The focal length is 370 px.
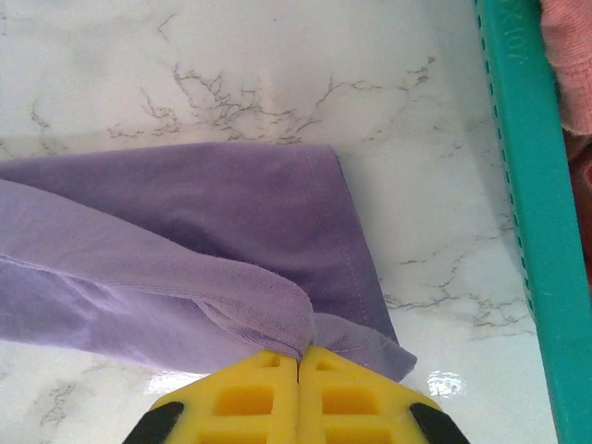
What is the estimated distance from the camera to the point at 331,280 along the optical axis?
0.195 m

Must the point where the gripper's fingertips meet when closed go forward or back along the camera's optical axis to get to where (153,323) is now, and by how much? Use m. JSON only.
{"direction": "forward", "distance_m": 0.091}

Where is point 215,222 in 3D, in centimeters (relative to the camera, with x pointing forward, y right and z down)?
(20.2, -4.4, -0.1)

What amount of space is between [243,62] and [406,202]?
12.2 cm

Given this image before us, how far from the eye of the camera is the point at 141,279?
138 millimetres

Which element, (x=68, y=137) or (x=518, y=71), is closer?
(x=518, y=71)

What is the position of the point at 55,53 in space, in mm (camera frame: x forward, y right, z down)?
(227, -151, -108)

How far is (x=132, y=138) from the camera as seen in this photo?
0.733 feet

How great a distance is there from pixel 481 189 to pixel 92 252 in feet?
0.634

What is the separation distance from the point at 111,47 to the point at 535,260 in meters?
0.246

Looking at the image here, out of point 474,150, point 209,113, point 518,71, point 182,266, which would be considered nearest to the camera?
point 518,71

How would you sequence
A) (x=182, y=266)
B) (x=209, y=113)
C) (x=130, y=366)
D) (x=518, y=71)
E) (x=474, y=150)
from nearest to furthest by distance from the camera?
(x=518, y=71) < (x=182, y=266) < (x=474, y=150) < (x=209, y=113) < (x=130, y=366)

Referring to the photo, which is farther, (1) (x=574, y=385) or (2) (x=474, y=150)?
(2) (x=474, y=150)

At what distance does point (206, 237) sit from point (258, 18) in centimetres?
12.7

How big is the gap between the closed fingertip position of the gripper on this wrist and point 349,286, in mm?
105

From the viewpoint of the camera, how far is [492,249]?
0.196 metres

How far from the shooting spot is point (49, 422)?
252 millimetres

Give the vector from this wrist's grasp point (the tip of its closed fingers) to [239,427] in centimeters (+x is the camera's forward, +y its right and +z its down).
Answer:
(-3.3, -1.0, -0.2)

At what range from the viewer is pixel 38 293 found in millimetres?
209

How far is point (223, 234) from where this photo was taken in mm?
201

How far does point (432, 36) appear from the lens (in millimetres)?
191

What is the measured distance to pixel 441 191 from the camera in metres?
0.197

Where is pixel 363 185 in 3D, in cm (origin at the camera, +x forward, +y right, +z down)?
(20.4, 3.8, -2.2)

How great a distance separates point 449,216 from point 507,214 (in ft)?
0.098

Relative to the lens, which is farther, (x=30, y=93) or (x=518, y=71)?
(x=30, y=93)

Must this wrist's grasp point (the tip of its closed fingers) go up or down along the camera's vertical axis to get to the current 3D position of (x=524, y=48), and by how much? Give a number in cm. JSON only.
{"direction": "up", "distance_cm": 8.1}

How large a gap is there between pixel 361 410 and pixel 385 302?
0.130m
